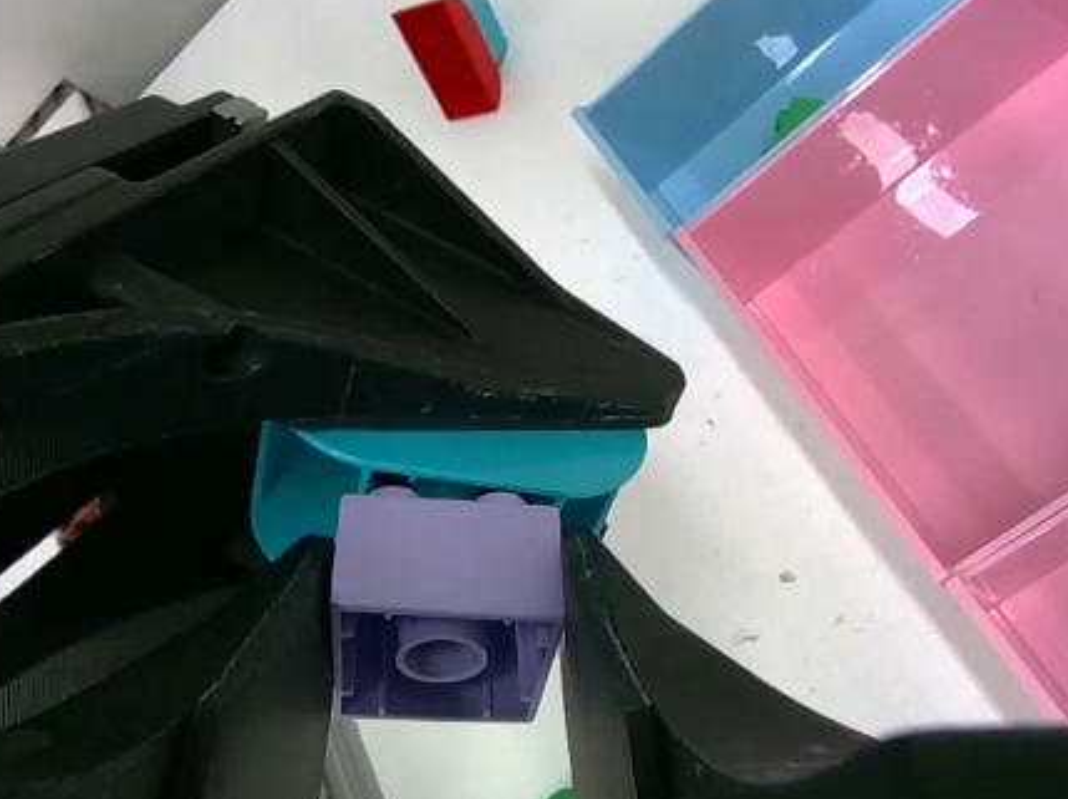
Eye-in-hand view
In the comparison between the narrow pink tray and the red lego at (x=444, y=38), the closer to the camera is the narrow pink tray.
